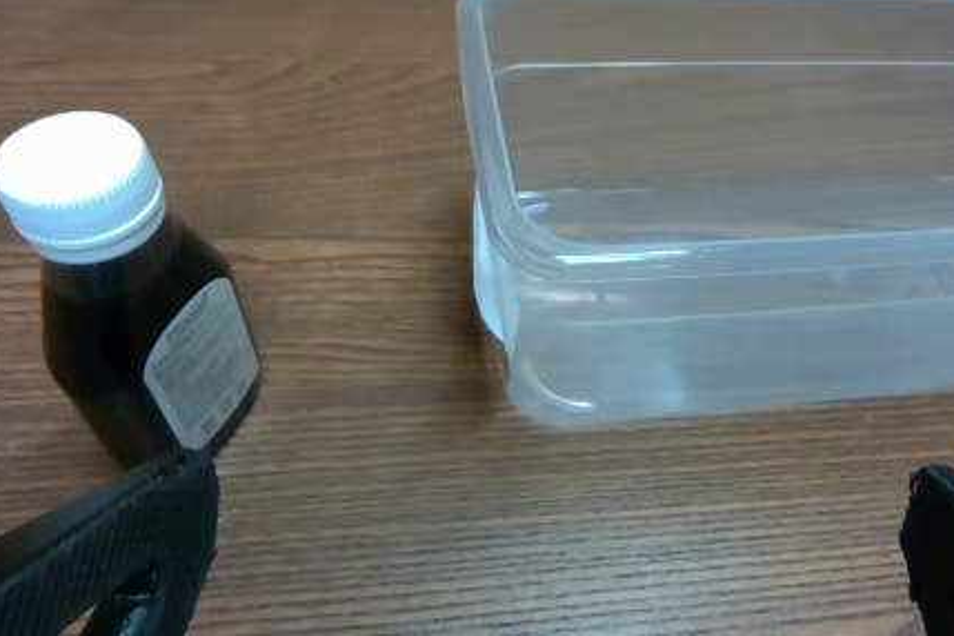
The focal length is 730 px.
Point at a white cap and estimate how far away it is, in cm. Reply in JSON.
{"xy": [78, 190], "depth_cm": 14.7}
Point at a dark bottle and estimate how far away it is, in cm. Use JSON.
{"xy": [147, 345], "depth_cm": 17.6}
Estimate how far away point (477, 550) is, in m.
0.214
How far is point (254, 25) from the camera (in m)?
0.386
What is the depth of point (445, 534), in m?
0.216
